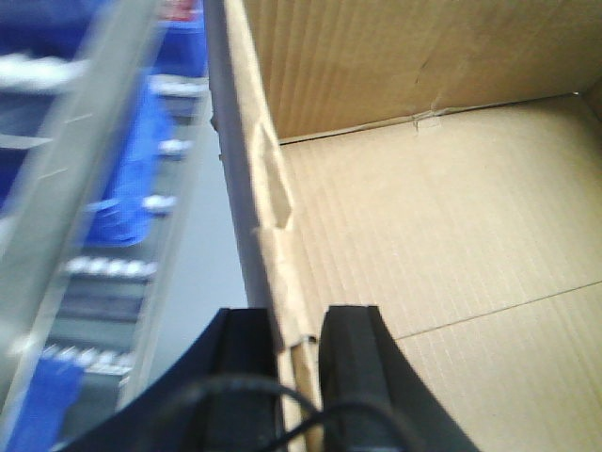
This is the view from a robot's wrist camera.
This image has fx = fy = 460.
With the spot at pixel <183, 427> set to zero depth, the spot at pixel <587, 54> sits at 260 mm.
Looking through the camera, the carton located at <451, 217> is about 322 mm away.
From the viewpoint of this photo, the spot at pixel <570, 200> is 334 mm away.
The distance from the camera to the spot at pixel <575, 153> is 351 mm.
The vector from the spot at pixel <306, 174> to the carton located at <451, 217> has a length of 105 mm.
